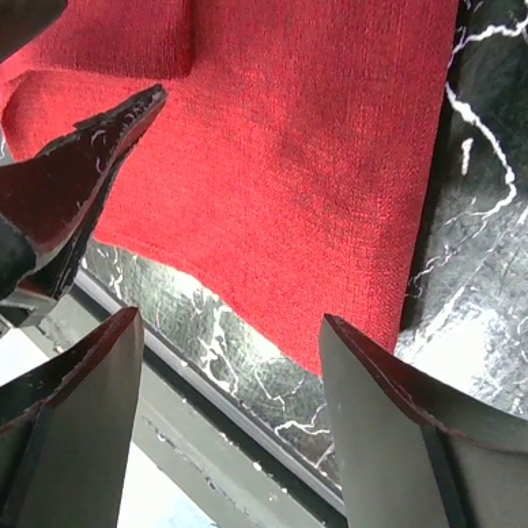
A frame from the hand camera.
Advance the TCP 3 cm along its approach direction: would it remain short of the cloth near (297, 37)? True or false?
true

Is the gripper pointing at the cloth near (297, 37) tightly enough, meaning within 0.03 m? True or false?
false

